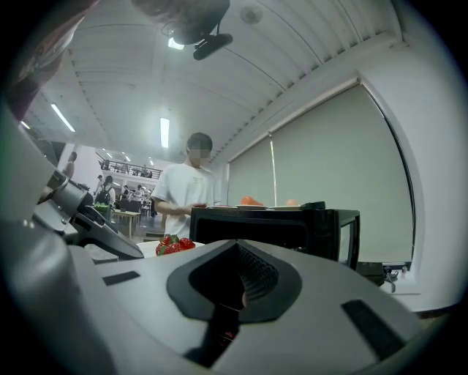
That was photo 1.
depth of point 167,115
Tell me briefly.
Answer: About 6.0 feet from the camera.
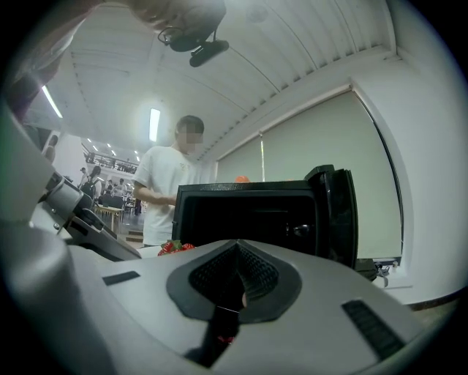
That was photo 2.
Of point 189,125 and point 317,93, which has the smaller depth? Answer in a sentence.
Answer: That's point 189,125.
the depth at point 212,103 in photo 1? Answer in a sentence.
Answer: It's 5.5 feet away.
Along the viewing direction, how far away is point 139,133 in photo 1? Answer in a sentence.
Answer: It's about 7.1 feet away.
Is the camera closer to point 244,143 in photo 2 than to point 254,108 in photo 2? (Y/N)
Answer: N
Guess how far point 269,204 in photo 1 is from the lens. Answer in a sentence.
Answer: Point 269,204 in photo 1 sits about 5.9 feet away.
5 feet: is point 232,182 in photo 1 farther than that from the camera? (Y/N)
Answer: Y
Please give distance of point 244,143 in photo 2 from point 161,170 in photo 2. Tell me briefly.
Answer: Roughly 6.7 feet.
